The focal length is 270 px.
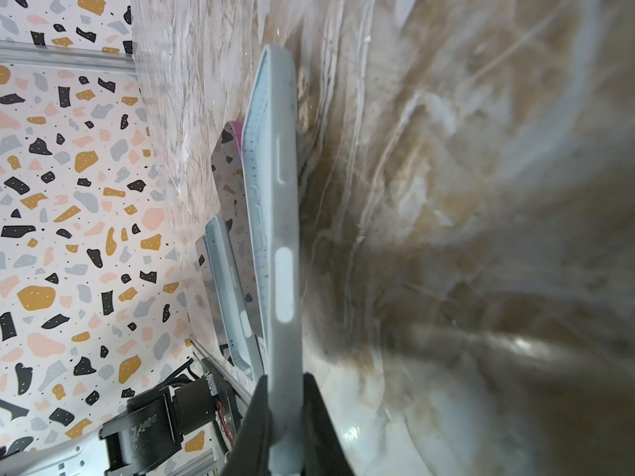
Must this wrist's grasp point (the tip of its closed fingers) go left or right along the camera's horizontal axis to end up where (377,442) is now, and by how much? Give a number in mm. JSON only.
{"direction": "right", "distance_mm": 38}

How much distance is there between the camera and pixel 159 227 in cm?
68.6

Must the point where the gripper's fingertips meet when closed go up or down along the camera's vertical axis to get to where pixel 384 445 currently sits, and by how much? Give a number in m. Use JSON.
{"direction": "down", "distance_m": 0.035}

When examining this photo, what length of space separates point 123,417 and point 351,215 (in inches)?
16.48

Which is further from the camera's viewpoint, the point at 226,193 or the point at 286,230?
the point at 226,193

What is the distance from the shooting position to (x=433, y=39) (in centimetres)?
7.5

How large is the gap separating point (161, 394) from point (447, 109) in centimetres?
46.9

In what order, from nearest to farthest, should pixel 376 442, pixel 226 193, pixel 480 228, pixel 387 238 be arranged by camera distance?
pixel 480 228, pixel 387 238, pixel 376 442, pixel 226 193

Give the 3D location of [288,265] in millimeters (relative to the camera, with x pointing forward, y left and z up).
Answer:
(83, 9, -8)

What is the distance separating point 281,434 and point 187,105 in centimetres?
32.8

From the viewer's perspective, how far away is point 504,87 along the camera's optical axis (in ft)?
0.215

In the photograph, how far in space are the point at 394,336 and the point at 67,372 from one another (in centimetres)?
78.4

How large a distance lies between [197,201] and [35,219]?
0.547 meters

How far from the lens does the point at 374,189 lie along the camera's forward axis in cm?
10.0

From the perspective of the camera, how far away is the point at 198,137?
0.278 metres

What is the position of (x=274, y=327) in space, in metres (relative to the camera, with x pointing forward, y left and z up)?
(0.079, 0.013, -0.025)

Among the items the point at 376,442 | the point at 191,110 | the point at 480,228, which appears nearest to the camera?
the point at 480,228

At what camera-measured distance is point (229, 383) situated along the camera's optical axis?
374 mm

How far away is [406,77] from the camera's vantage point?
0.083 metres

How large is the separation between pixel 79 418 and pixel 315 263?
77.0 cm

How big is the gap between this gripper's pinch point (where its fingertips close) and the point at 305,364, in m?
0.078

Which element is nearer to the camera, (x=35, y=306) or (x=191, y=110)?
(x=191, y=110)

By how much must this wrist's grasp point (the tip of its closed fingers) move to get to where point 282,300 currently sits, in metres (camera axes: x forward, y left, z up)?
(-0.014, -0.002, 0.032)

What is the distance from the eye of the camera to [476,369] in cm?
8.3

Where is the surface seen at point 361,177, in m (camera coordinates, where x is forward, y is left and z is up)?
(0.104, -0.016, 0.022)

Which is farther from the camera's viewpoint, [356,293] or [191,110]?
[191,110]

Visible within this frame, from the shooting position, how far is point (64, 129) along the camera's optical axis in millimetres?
599
